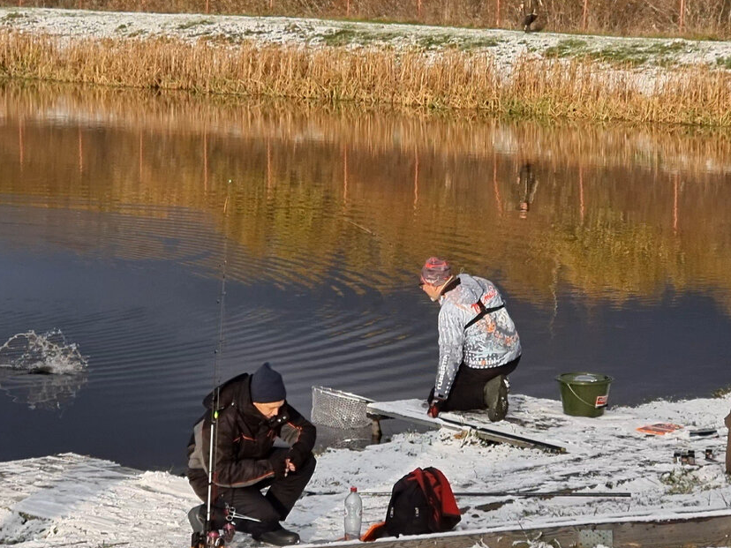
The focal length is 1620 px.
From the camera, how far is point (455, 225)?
2157 centimetres

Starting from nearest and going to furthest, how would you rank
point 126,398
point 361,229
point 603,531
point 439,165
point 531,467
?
point 603,531 < point 531,467 < point 126,398 < point 361,229 < point 439,165

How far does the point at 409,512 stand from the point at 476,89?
33175 mm

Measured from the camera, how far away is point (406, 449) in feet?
34.2

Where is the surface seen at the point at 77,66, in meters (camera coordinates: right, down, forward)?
(-8.18, -5.89, 45.90)

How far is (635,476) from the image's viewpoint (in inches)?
366

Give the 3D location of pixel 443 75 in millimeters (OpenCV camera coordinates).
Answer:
(1979, -5032, 41147)

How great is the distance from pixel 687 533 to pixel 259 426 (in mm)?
2061

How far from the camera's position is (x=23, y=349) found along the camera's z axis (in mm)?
13201

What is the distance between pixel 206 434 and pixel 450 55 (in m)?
36.2

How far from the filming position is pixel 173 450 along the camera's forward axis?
417 inches

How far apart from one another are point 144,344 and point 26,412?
2.15 metres

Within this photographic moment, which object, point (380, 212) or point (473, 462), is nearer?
point (473, 462)

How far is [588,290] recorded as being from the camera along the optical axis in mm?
17373

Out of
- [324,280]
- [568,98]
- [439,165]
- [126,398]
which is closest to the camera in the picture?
[126,398]

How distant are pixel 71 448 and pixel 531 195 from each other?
15626 mm

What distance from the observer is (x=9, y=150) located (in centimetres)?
2816

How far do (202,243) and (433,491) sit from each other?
11.3 metres

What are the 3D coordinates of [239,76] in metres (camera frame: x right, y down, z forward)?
(-3.40, -5.34, 43.74)

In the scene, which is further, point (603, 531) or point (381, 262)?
point (381, 262)

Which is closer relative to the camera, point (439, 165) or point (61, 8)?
point (439, 165)

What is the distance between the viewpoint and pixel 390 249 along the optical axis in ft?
63.3

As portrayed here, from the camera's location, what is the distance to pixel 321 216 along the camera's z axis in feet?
71.3
